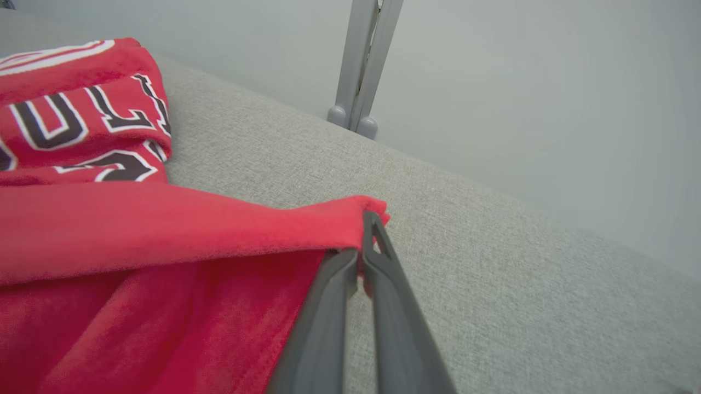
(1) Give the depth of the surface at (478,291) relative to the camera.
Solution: About 162 millimetres
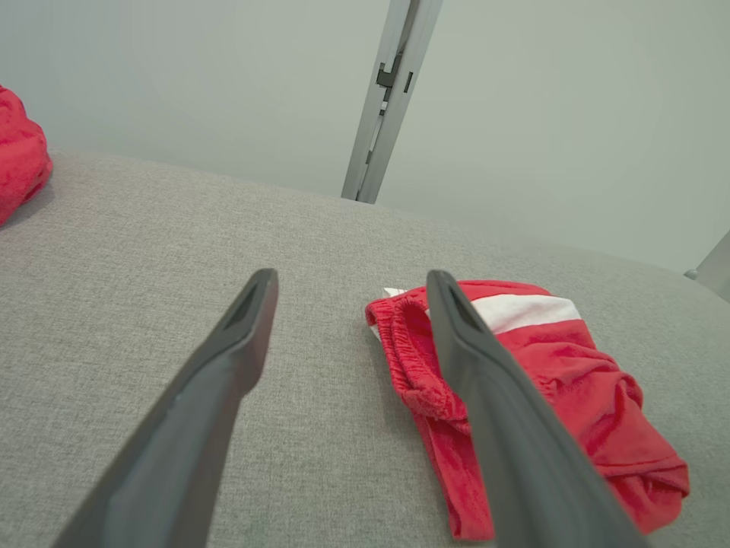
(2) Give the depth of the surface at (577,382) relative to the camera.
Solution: About 204 millimetres
